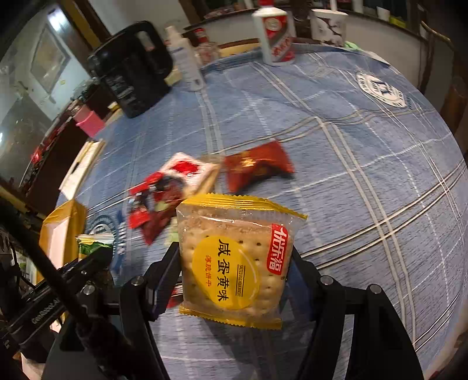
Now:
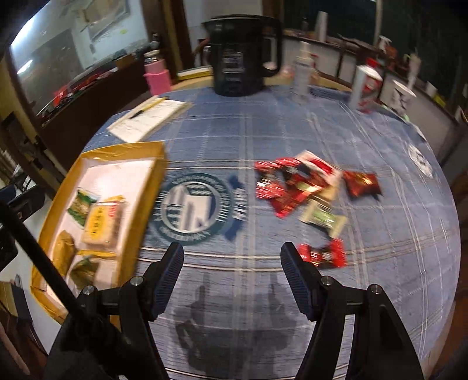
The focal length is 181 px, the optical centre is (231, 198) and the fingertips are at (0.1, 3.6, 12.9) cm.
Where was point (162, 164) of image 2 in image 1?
[77, 218]
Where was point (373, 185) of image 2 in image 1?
[268, 163]
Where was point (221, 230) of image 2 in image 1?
[111, 266]
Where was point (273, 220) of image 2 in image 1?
[143, 249]
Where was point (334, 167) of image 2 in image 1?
[204, 162]
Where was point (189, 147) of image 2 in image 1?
[99, 190]
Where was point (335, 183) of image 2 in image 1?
[199, 185]
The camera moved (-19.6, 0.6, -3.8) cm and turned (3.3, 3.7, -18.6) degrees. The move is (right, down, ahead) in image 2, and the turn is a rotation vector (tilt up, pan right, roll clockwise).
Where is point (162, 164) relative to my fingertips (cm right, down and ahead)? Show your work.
In image 1: (77, 218)
Lens distortion: too large to triangulate
Depth ≈ 27.2 cm
Right of the camera ≈ -11.1 cm
Down from the camera ≈ -5.4 cm
Offset = (right, down, depth) − fingertips = (-11.1, -5.4, 27.2) − (0.1, 3.6, 12.9) = (-11.2, -9.0, 14.3) cm
Would the fingertips close on that exact spot? no
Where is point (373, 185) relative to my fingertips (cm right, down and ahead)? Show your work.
In image 1: (268, 163)
Lens distortion: too large to triangulate
Depth ≈ 22.0 cm
Right of the camera ≈ 22.4 cm
Down from the camera ≈ -2.0 cm
Offset = (right, down, depth) − fingertips = (22.4, -2.0, 22.0) − (0.1, 3.6, 12.9) = (22.3, -5.6, 9.1) cm
Would the fingertips close on that exact spot? no
